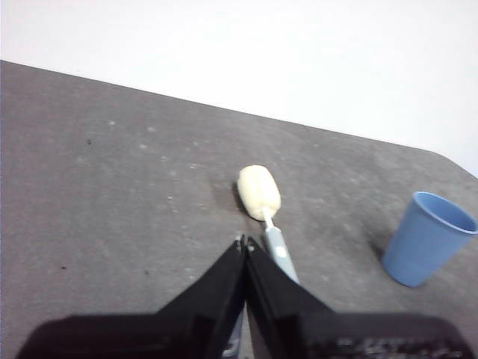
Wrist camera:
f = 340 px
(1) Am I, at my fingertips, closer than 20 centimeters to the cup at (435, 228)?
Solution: no
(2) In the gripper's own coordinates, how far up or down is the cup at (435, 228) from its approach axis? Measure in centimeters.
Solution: down 12.4 centimeters
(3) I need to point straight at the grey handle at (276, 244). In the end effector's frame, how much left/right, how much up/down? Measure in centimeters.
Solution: right 3.8 centimeters; down 14.0 centimeters
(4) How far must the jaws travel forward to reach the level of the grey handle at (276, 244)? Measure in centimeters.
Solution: 23.4 centimeters
